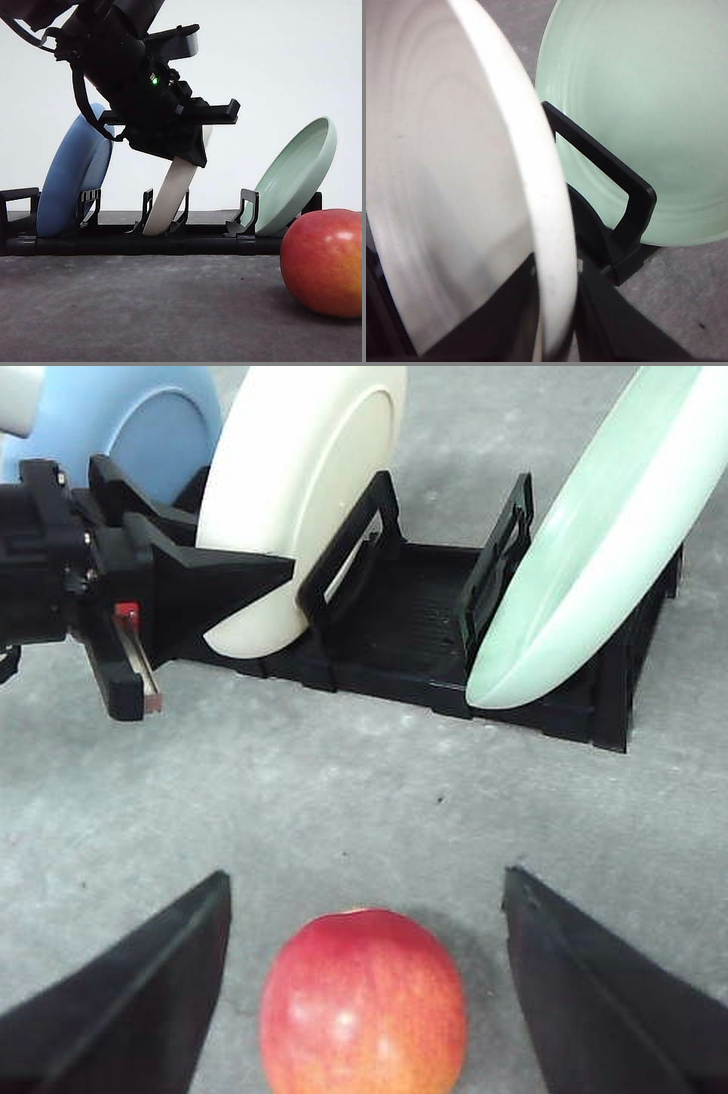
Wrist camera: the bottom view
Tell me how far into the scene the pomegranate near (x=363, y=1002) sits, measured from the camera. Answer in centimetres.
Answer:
23.0 centimetres
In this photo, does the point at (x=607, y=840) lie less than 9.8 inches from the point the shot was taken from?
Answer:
no
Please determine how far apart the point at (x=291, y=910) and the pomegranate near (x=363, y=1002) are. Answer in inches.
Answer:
4.5 inches
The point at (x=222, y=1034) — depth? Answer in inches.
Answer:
12.3 inches
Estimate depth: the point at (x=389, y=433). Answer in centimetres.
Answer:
38.5 centimetres
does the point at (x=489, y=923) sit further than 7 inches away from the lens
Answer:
yes
